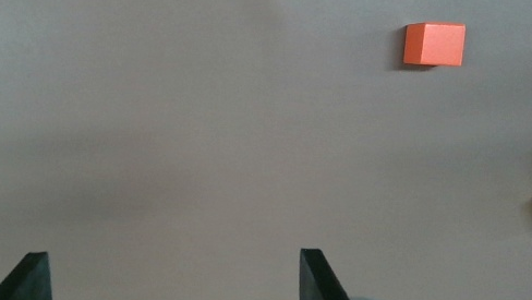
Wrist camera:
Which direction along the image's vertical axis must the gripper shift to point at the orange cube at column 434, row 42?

up

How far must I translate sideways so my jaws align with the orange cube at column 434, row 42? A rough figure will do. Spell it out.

two hundred seventy-nine millimetres to the right

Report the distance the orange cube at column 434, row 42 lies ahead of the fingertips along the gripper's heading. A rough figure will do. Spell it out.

three hundred thirty-seven millimetres

